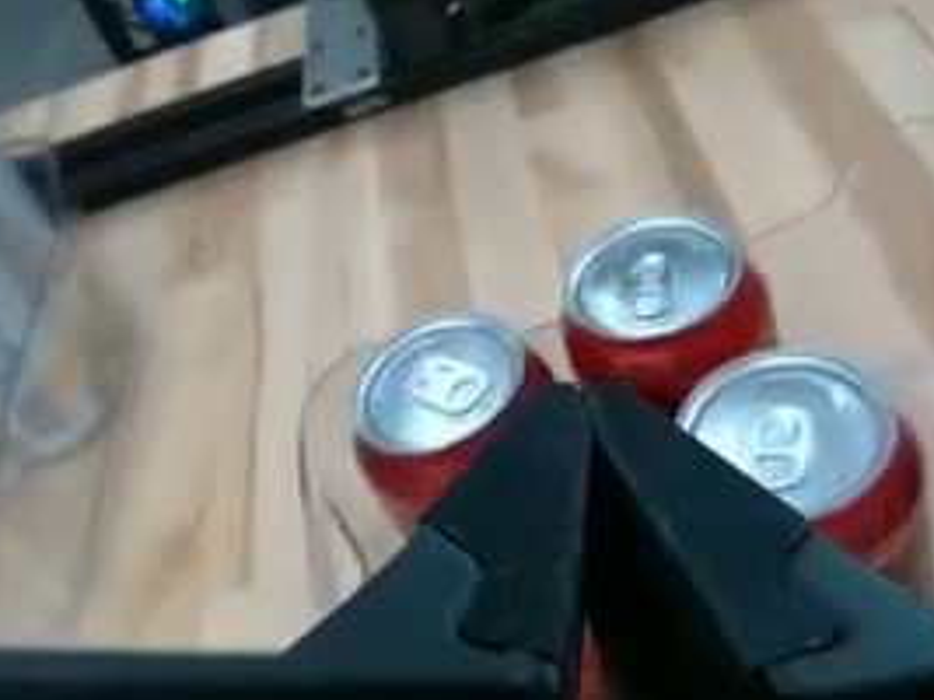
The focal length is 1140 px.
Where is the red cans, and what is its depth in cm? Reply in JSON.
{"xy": [652, 295], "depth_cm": 33.7}
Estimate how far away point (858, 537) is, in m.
0.271
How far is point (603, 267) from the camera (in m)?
0.353
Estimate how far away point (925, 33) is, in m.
0.601
